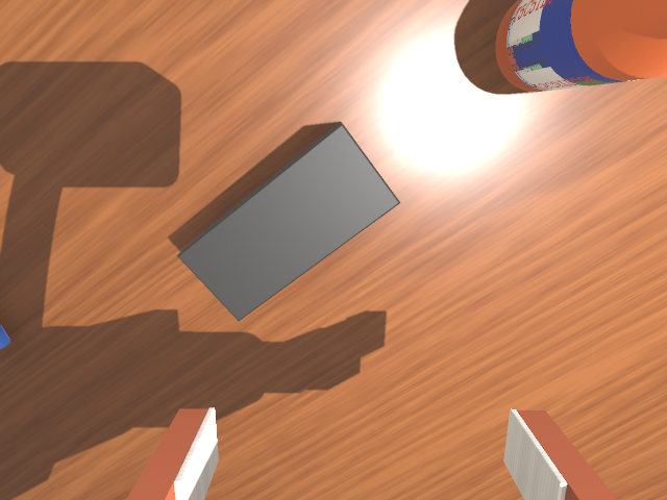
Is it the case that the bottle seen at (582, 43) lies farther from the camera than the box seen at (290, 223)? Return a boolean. false
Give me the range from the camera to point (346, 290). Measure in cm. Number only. 25.2
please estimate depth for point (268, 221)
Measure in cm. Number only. 18.2
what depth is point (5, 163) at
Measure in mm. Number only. 229
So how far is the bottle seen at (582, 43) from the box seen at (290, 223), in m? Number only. 0.127
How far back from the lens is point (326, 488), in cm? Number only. 30.0
